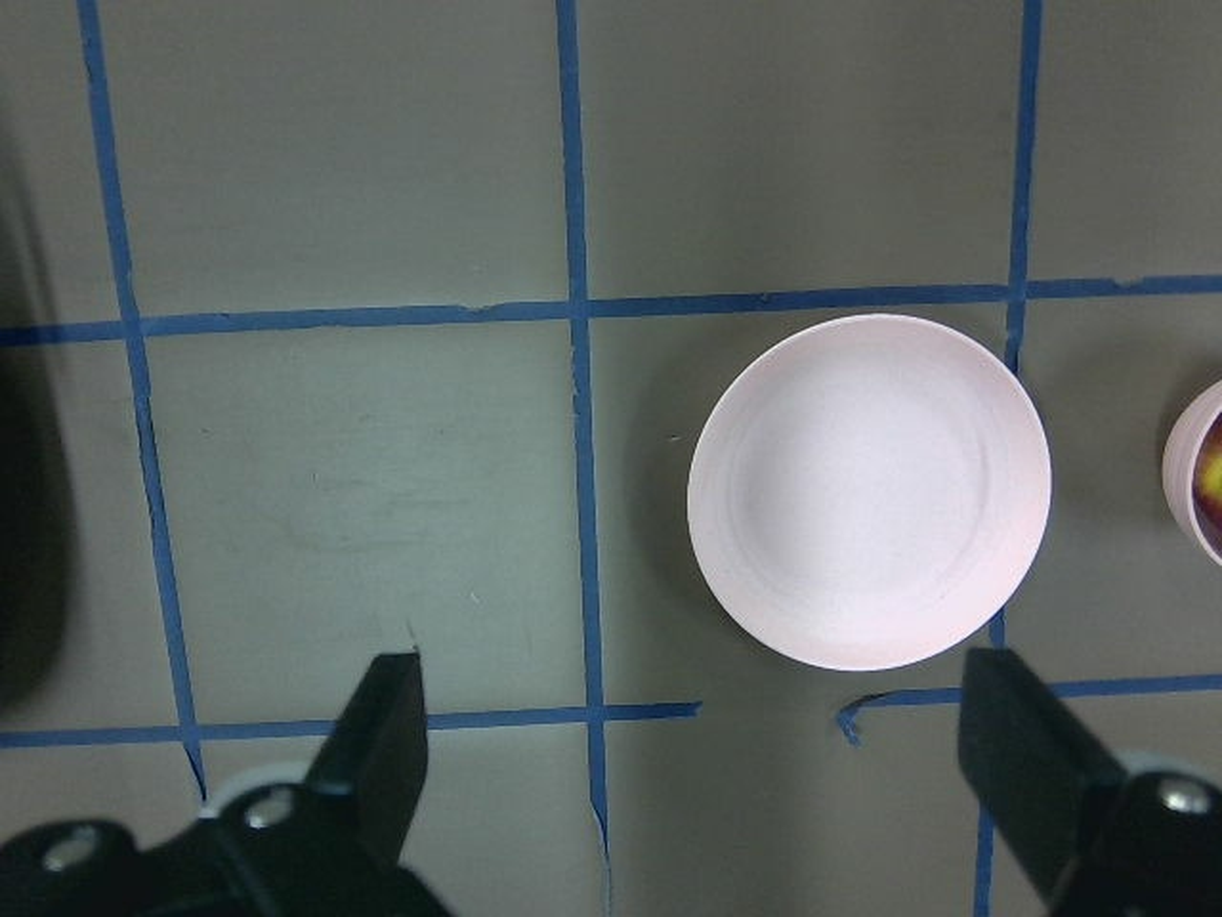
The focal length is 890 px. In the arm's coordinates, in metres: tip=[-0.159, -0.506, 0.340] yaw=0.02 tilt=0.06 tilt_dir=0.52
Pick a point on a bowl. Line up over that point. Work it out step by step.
Bowl: at (871, 476)
Where the gripper would land: (630, 416)
Error right in the image ≈ 0.134 m
Error up in the image ≈ -0.038 m
Image right, in the arm's axes = (cos(yaw), sin(yaw)) = (cos(0.02), sin(0.02)) = (1.000, 0.020)
Image up, in the arm's axes = (-sin(yaw), cos(yaw)) = (-0.020, 1.000)
Move = error right × image right + error up × image up = 0.134 × (1.000, 0.020) + (-0.038) × (-0.020, 1.000) = (0.135, -0.035) m
New position = tip + move = (-0.159, -0.506) + (0.135, -0.035) = (-0.024, -0.541) m
Length of the move = √(0.135² + (-0.035)²) = 0.139 m
Lined up before the move (within 0.02 m)? 0.139 ≥ 0.02, so no
